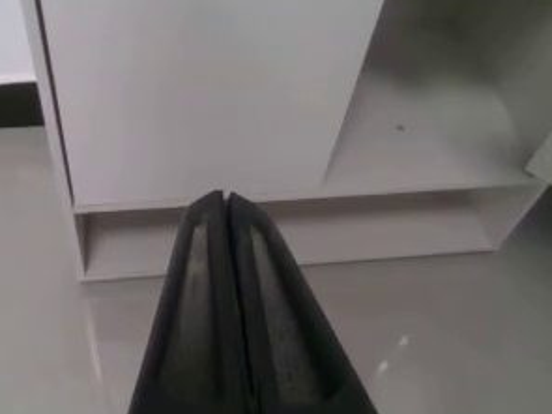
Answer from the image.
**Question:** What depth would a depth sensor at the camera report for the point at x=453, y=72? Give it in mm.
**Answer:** Somewhere near 677 mm.

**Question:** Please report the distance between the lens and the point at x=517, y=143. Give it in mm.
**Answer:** About 628 mm.

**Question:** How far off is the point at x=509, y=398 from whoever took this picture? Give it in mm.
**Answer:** Approximately 622 mm.

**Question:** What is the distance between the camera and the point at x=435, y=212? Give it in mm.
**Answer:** Around 723 mm.

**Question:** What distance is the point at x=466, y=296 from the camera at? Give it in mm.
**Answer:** Roughly 683 mm from the viewpoint.

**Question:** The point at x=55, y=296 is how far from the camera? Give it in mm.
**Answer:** Roughly 587 mm from the viewpoint.

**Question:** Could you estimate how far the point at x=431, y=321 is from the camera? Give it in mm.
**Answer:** 658 mm, roughly.

